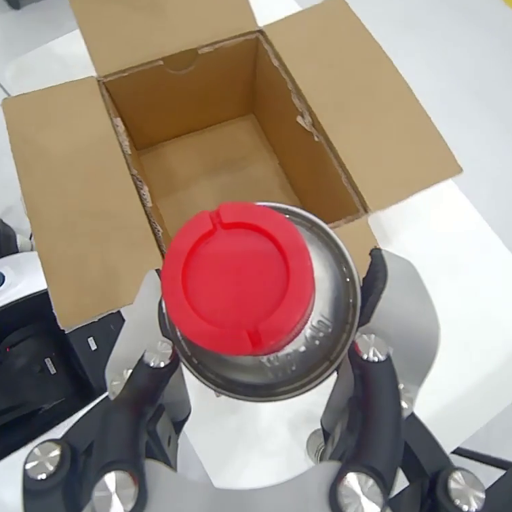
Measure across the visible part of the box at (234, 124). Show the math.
True size ≈ 48.3 cm
Edge pixels: (17, 169), (409, 89)
Size in pixels = √((409 − 17)² + (169 − 89)²) = 400 px
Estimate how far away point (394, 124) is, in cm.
38.6
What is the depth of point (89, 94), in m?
0.392
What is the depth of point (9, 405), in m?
0.712
